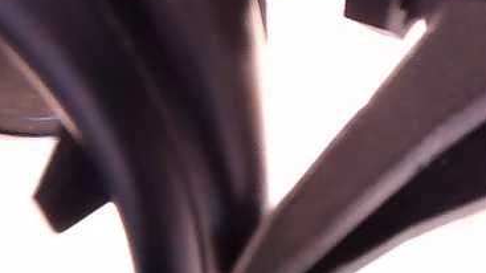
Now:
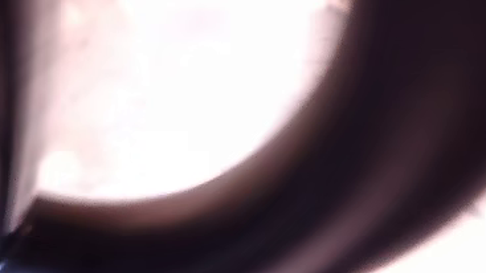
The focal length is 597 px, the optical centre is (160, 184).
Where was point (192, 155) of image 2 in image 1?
out of view
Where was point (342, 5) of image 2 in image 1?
hidden
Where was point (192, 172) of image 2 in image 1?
out of view
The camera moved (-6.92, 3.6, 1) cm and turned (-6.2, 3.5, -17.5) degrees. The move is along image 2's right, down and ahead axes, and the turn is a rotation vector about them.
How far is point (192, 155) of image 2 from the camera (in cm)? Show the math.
Same point in image 1: out of view, so can't triangulate
Depth ~ 24.1 cm
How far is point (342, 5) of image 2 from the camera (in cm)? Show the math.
Same point in image 1: hidden, so can't triangulate
Depth ~ 31.0 cm
